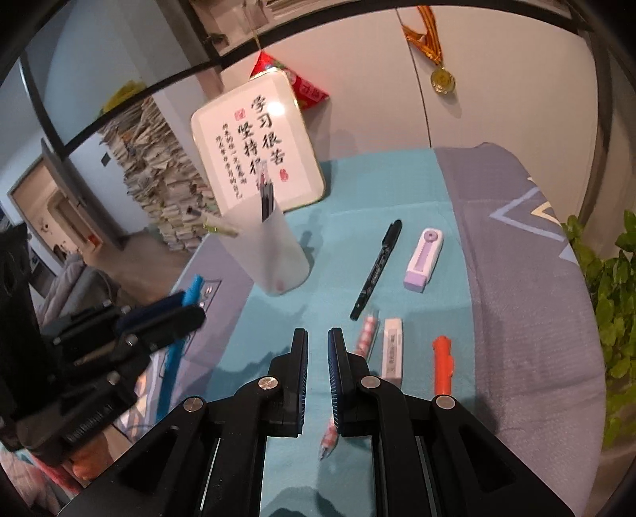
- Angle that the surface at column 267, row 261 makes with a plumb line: 1°
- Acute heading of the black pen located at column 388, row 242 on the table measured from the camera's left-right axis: 58°
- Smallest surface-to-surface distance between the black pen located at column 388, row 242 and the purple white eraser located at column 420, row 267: 2.9 centimetres
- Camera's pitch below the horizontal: 42°
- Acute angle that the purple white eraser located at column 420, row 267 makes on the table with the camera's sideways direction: 55°
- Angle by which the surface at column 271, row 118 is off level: 65°
